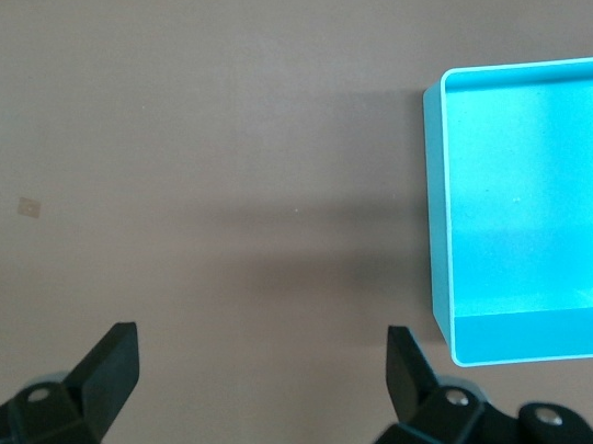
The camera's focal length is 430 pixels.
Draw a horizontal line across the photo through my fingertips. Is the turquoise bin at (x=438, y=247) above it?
yes

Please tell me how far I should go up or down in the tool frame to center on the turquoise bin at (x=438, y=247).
5.4 centimetres down

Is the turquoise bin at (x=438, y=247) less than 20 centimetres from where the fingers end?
no

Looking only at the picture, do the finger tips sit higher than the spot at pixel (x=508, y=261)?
no

